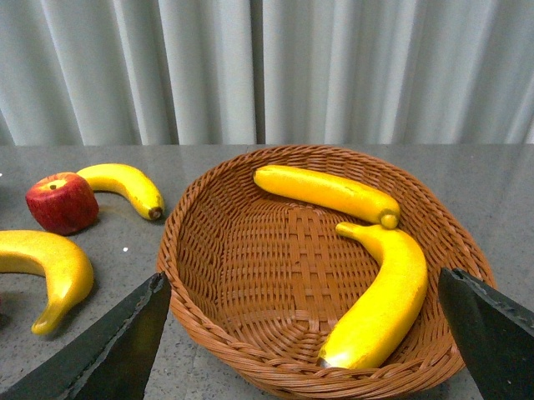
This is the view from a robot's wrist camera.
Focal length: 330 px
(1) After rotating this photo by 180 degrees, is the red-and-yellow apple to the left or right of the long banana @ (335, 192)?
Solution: right
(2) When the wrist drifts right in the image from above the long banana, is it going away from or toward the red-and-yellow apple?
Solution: away from
